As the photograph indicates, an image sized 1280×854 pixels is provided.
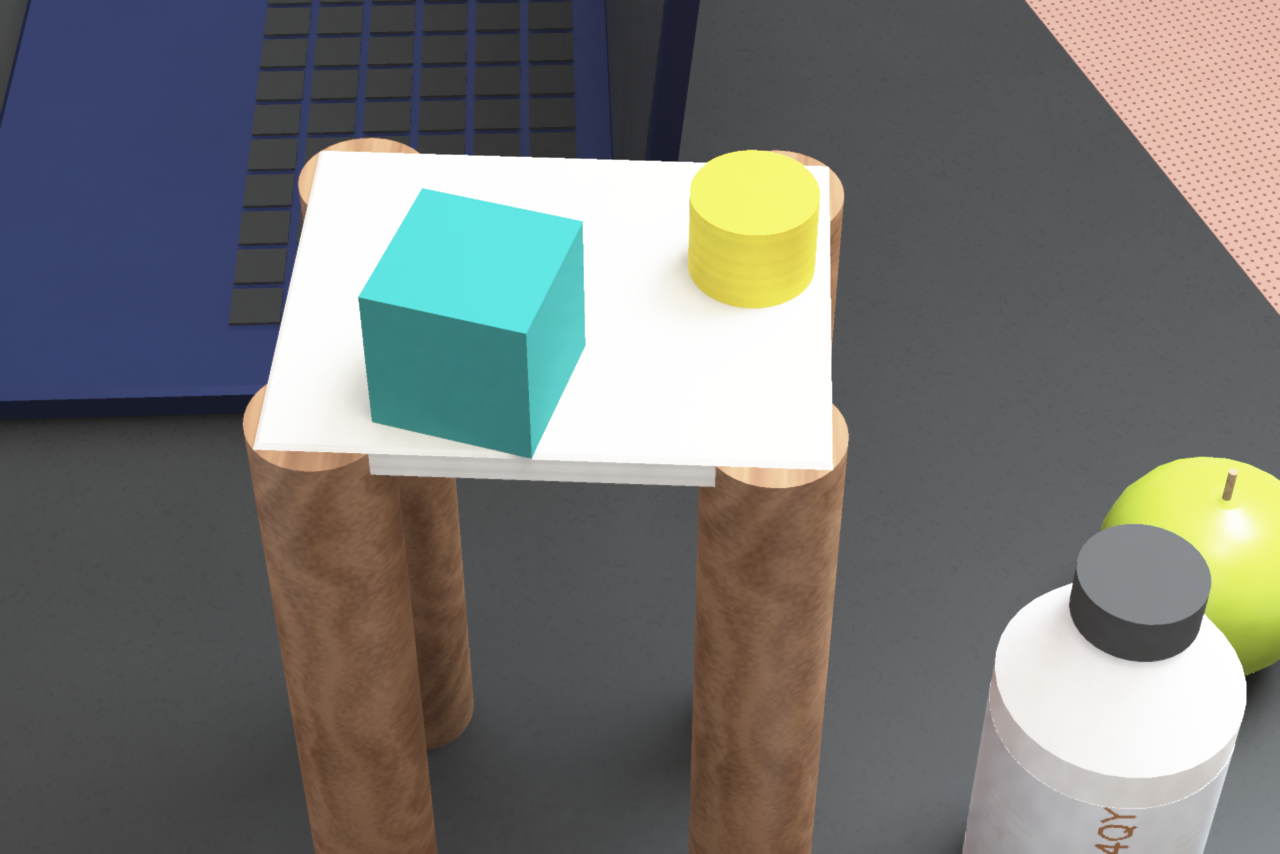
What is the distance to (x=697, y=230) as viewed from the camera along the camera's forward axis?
1.596ft

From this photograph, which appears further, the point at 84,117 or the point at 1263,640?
the point at 84,117

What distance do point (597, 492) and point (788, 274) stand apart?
23.6 centimetres

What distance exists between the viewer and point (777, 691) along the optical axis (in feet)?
1.65

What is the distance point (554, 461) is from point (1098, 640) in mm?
144

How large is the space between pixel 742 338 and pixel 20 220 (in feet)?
1.24

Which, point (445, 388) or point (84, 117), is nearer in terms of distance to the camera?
point (445, 388)

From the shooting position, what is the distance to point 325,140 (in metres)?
0.81

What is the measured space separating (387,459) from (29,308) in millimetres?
325

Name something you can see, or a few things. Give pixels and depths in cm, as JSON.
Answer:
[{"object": "cube", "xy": [474, 321], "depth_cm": 44.1}]

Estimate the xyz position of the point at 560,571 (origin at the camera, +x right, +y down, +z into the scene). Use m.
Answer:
(-0.023, 0.042, 0.693)

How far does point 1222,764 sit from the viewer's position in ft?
1.82

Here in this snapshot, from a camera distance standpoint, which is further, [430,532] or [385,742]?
[430,532]

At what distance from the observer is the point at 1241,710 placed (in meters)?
0.55

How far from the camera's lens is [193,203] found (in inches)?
31.11

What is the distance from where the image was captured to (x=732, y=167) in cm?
49.3

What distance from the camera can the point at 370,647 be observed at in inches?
19.80

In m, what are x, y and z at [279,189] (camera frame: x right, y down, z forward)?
(-0.120, -0.079, 0.794)
